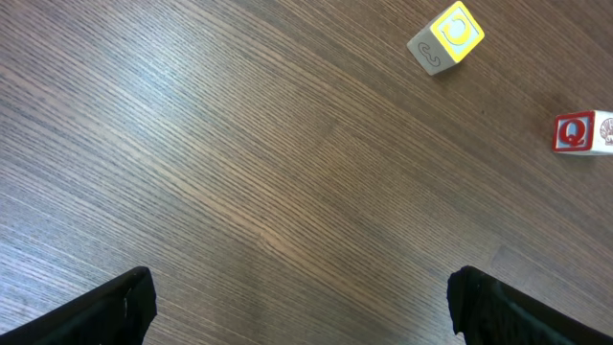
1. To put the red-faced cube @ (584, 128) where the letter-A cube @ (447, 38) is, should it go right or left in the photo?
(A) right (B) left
(B)
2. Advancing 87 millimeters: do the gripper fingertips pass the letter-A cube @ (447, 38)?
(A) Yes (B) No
(B)
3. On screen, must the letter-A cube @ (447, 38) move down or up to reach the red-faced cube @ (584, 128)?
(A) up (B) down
(B)
